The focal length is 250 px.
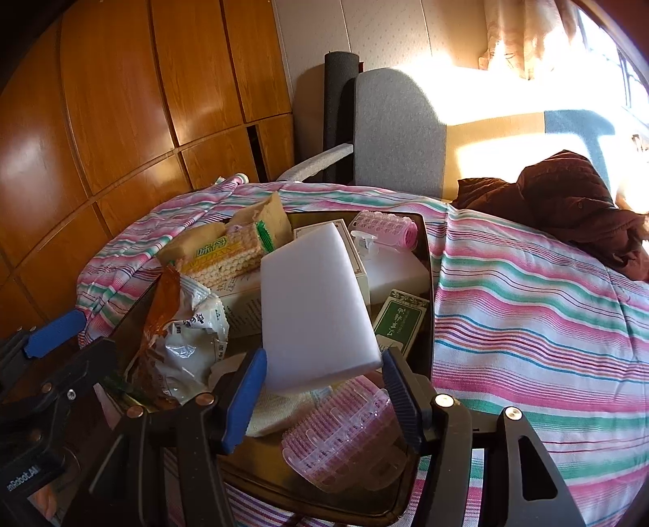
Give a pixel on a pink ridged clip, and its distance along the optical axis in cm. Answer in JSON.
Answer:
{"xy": [345, 442], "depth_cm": 10.4}

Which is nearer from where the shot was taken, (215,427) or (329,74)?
(215,427)

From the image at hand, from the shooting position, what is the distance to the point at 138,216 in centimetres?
66.9

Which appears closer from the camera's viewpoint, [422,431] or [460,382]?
[422,431]

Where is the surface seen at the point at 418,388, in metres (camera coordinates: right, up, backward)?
(0.034, -0.036, -0.078)

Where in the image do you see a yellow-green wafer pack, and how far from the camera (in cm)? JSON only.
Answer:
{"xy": [227, 255], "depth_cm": 19.2}

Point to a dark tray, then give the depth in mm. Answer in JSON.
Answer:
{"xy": [426, 259], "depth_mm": 188}

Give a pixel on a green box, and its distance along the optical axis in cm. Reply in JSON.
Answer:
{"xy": [401, 320], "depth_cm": 16.2}

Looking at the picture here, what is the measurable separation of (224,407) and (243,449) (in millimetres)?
110

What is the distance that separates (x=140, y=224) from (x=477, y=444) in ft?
2.708

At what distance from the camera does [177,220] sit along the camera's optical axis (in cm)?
50.3

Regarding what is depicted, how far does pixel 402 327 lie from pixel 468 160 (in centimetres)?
82.4

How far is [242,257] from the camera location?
19.0 cm

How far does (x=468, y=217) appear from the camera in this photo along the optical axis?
33.4 cm

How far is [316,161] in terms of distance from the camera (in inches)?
29.14

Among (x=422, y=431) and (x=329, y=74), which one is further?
(x=329, y=74)

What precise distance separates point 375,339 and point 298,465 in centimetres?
7.4

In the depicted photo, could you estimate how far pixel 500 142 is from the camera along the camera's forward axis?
1.892 feet

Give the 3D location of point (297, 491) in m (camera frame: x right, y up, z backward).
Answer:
(-0.017, -0.130, -0.117)

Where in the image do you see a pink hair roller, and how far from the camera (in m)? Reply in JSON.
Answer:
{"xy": [385, 228], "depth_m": 0.220}

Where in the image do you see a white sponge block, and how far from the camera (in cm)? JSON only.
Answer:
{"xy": [316, 300], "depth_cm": 12.7}

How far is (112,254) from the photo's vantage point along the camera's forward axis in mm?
451

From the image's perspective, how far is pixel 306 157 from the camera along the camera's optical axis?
4.280ft
